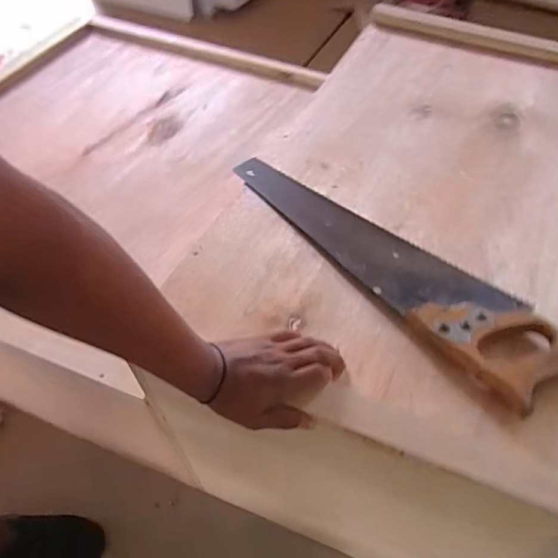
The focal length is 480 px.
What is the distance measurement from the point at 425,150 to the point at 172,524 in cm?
82.6

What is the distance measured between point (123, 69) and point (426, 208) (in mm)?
907

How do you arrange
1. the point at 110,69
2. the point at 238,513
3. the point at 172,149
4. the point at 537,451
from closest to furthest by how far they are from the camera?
the point at 537,451 < the point at 238,513 < the point at 172,149 < the point at 110,69

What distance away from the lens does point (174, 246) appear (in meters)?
0.88

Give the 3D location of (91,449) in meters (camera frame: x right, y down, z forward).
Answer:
(-0.393, 0.361, 0.986)

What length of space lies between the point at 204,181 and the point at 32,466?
2.199 ft

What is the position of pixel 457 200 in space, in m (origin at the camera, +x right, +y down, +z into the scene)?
(0.254, -0.107, 0.690)

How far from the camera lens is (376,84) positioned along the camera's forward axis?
2.977ft

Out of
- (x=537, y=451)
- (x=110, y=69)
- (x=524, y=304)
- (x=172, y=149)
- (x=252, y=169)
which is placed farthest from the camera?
(x=110, y=69)

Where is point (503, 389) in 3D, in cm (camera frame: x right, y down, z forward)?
(22.9, 11.3, 45.8)

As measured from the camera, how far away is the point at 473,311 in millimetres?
528

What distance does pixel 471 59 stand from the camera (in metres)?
0.98

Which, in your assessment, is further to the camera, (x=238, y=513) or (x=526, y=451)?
(x=238, y=513)

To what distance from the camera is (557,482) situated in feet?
1.33

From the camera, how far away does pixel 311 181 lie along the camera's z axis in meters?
0.74

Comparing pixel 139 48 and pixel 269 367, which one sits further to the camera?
pixel 139 48

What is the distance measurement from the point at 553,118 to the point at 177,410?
2.500 feet

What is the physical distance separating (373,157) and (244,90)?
21.43 inches

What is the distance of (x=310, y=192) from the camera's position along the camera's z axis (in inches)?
28.02

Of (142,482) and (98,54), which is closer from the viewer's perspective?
(142,482)

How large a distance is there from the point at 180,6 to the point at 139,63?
139.7 cm

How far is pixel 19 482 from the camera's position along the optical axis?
0.94 m

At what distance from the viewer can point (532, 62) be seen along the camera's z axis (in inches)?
37.68
